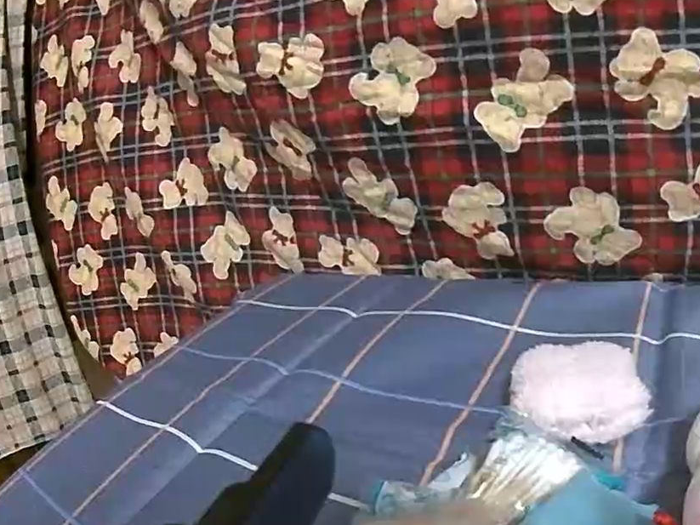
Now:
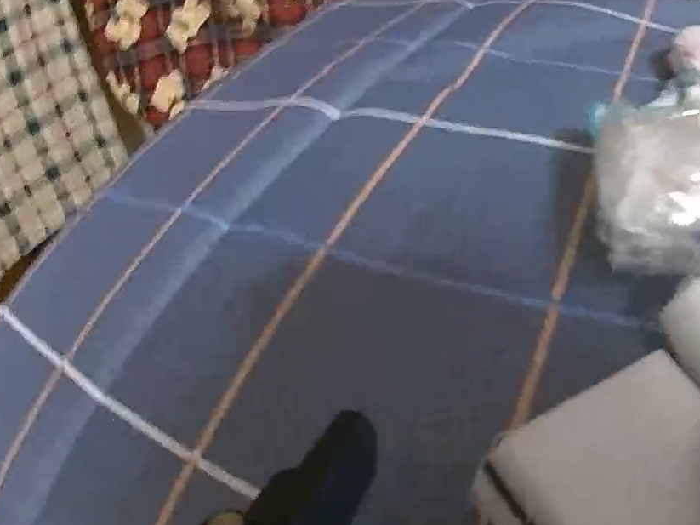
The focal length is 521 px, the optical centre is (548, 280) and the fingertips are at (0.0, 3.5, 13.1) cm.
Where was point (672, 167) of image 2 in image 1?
out of view
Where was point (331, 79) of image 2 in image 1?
[203, 406]
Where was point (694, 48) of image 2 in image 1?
[521, 384]
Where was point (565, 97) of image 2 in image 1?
[396, 443]
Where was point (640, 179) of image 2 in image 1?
out of view
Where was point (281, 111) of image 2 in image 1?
[158, 437]
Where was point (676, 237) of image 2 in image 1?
out of view
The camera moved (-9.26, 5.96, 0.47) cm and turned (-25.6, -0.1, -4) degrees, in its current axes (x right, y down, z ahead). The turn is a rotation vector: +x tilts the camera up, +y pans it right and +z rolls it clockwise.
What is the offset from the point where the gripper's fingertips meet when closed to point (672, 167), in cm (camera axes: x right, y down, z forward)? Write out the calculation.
Match in image 1: out of view, so can't triangulate
Depth ≈ 15.7 cm
Right of the camera ≈ 3.9 cm
Down from the camera ≈ -3.5 cm
Offset = (right, down, depth) − fingertips = (3.9, -3.5, 15.7) − (0.0, 3.5, 13.1) = (3.9, -7.0, 2.6) cm
Is that point where the fingertips would close? no
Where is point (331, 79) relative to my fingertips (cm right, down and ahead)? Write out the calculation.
Match in image 1: (203, 406)
Lens distortion: too large to triangulate
Depth ≈ 28.1 cm
Right of the camera ≈ -13.2 cm
Down from the camera ≈ -12.2 cm
Offset = (right, down, depth) − fingertips = (-13.2, -12.2, 28.1) − (0.0, 3.5, 13.1) = (-13.2, -15.7, 15.0) cm
Is that point where the fingertips would close? no
